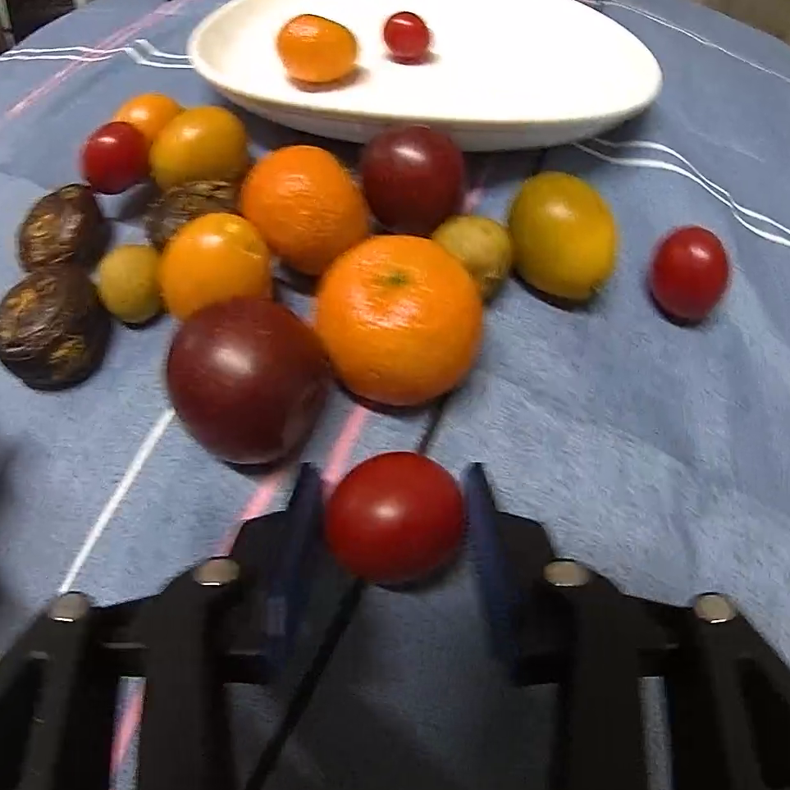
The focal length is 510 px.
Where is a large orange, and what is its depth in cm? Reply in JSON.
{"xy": [400, 320], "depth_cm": 12.0}
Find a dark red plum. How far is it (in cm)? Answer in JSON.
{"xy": [244, 376], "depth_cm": 10.8}
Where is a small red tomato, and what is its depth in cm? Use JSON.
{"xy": [406, 36], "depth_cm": 23.7}
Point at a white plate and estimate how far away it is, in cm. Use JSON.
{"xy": [556, 135], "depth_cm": 17.9}
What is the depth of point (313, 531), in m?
0.10
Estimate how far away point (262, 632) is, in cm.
6.7
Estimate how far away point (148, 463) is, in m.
0.13
